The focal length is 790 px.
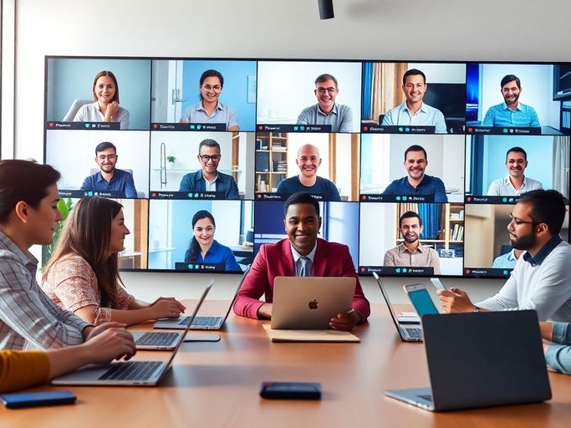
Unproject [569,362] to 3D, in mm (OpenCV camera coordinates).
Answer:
(760, 397, 2103)

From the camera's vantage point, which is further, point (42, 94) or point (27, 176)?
point (42, 94)

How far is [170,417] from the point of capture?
5.54 feet

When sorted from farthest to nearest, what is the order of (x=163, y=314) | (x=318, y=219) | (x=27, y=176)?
(x=318, y=219), (x=163, y=314), (x=27, y=176)

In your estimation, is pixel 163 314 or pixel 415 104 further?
pixel 415 104

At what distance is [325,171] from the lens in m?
5.00

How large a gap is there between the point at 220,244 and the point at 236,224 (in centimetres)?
16

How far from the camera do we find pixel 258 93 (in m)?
4.99

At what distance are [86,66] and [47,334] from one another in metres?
3.10

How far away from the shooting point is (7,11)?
521 cm

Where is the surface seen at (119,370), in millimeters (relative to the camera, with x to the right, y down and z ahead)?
(-439, 416, 2122)

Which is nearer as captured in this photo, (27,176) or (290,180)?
(27,176)

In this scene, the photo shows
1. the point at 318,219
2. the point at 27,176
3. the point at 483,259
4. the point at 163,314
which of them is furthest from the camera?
the point at 483,259

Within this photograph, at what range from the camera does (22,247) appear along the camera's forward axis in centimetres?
245

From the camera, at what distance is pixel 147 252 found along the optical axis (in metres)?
5.08

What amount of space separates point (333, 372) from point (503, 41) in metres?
3.45

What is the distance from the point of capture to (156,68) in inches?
198

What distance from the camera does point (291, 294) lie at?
303 centimetres

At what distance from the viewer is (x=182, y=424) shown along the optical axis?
1639 millimetres

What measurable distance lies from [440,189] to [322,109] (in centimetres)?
89

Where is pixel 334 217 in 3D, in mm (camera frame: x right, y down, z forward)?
(311, 24, 4993)

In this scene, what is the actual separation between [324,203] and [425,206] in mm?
635

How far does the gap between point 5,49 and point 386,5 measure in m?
2.49
